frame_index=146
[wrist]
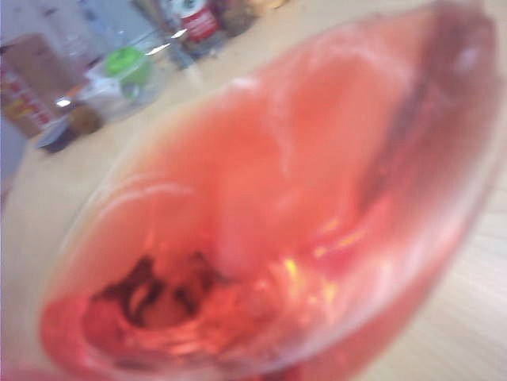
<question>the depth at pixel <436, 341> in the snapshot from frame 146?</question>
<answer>Approximately 16.8 cm.</answer>
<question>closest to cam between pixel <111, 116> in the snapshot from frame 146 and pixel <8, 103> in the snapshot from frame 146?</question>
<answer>Pixel <111, 116> in the snapshot from frame 146 is in front.</answer>
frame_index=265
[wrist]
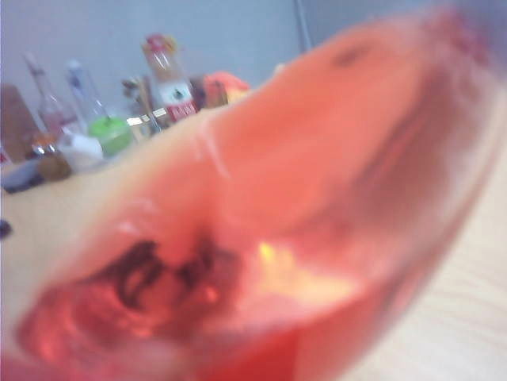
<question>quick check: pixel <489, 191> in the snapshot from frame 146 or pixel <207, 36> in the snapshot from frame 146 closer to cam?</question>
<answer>Pixel <489, 191> in the snapshot from frame 146, it seems.</answer>
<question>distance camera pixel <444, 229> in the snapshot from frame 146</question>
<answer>Pixel <444, 229> in the snapshot from frame 146 sits about 21.4 cm away.</answer>
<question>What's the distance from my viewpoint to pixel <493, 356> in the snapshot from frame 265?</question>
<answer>Looks like 23.4 cm.</answer>
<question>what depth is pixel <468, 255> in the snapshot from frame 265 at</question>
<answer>Roughly 32.7 cm.</answer>
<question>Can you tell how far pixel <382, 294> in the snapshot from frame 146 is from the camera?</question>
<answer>I'd say 20.2 cm.</answer>
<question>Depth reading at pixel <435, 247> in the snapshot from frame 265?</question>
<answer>Maybe 35.1 cm.</answer>
